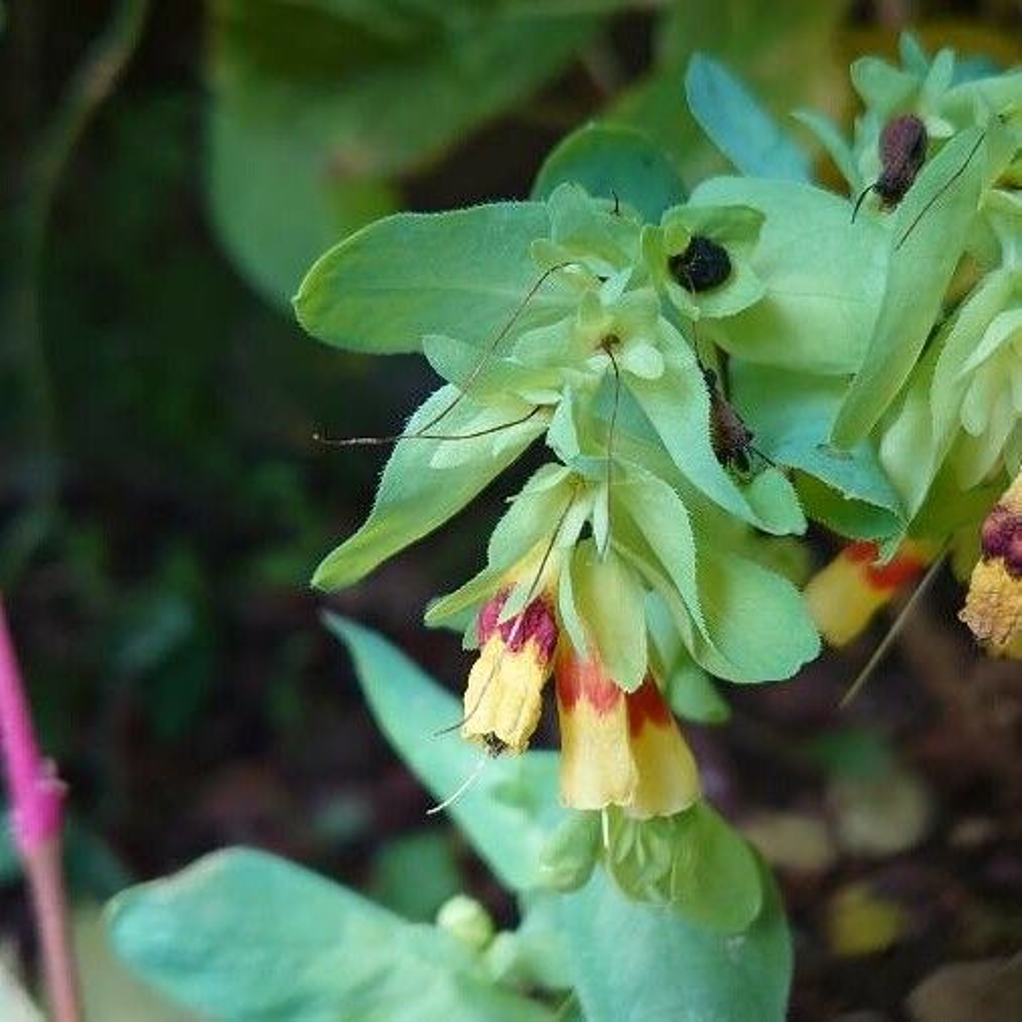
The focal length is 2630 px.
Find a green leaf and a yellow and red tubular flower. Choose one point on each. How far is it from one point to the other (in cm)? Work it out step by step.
Green leaf: pixel (913, 277), depth ≈ 25.8 cm
Yellow and red tubular flower: pixel (509, 673), depth ≈ 25.8 cm
Offset in the image plane ≈ 5.5 cm
Depth offset = 25.8 - 25.8 = 0.0 cm
Total distance = √(offset in the image plane² + depth offset²) = √(5.5² + 0.0²) = 5.5 cm
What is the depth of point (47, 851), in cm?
31.6
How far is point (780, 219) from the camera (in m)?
0.28
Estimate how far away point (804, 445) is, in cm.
26.8
